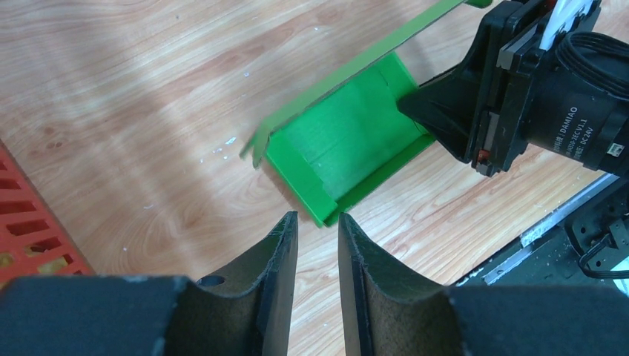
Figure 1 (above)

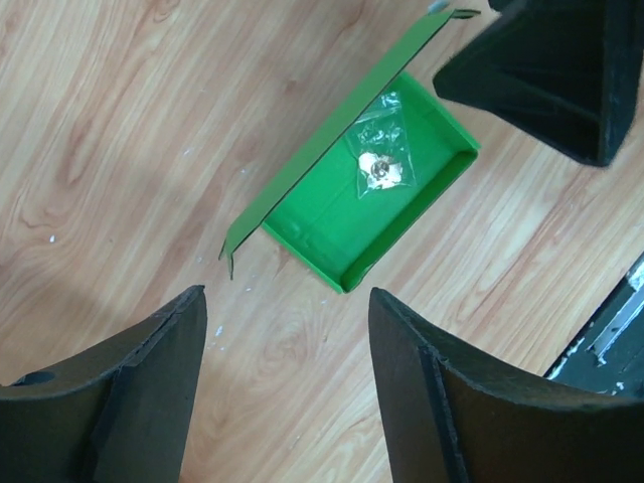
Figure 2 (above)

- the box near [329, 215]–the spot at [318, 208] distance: 0.9 cm
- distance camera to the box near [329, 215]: 29.8 cm
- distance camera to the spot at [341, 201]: 29.7 cm
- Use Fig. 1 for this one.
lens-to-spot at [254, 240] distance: 25.9 cm
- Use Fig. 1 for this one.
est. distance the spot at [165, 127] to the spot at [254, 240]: 11.0 cm
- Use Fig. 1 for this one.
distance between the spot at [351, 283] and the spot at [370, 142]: 20.0 cm
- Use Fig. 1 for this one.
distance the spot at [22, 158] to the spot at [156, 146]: 8.8 cm
